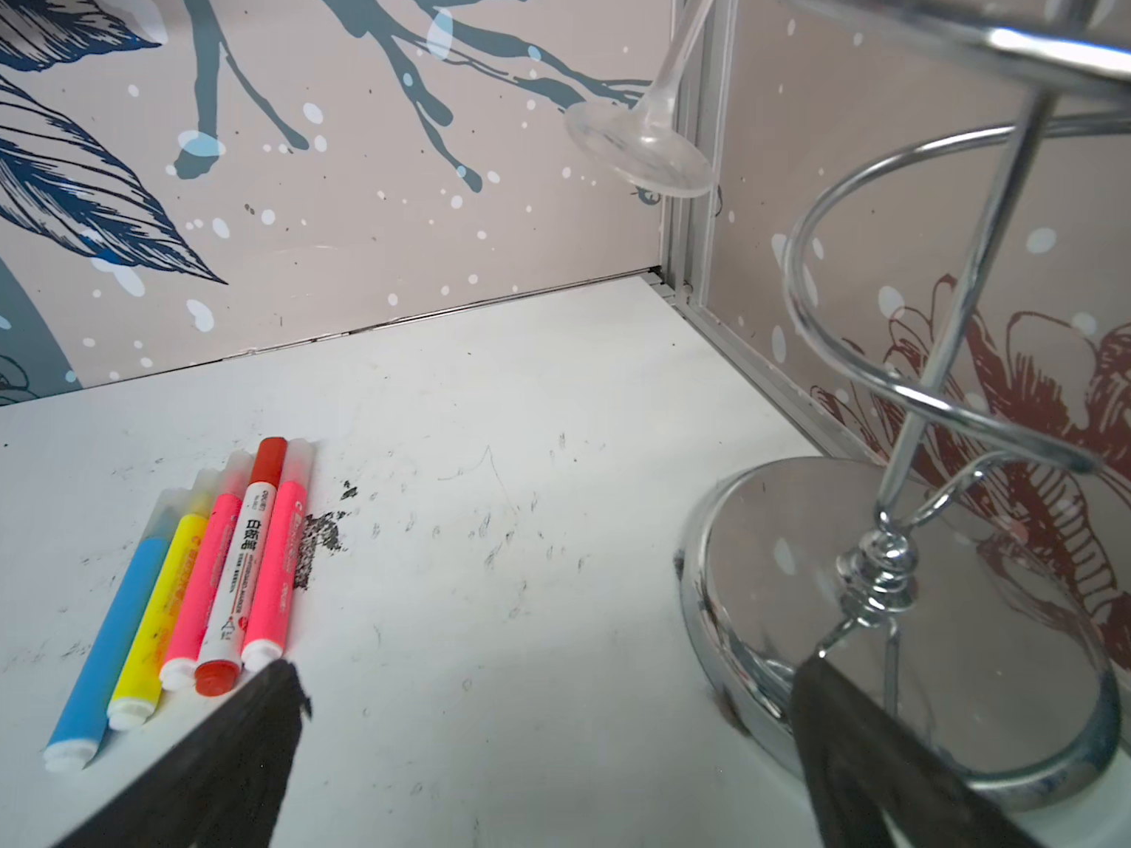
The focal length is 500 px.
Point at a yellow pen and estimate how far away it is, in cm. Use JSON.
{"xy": [139, 683], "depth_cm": 20.2}
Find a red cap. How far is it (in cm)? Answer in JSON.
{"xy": [272, 449], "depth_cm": 30.2}
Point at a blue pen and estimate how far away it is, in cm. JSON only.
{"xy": [80, 729], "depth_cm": 18.8}
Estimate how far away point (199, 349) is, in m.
0.451
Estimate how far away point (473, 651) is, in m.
0.213
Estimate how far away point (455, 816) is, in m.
0.170
